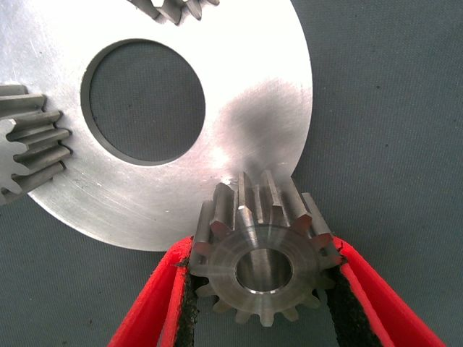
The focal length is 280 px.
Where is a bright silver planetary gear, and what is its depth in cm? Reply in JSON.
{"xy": [264, 249], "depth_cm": 8.1}
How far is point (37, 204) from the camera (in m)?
0.129
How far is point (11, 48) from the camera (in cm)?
10.1
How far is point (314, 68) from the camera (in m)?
0.111
